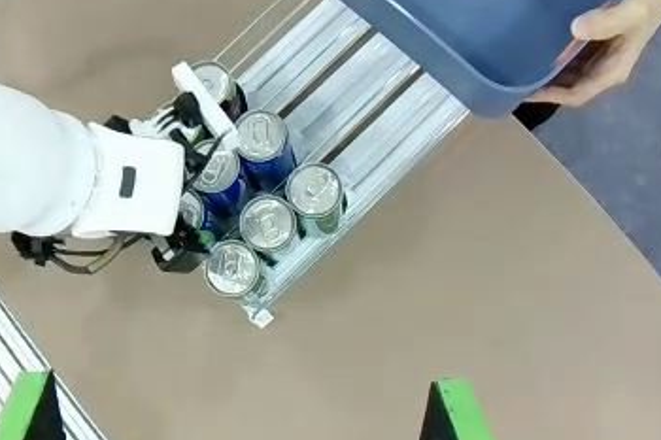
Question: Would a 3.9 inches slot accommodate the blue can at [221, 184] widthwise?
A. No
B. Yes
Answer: B. Yes

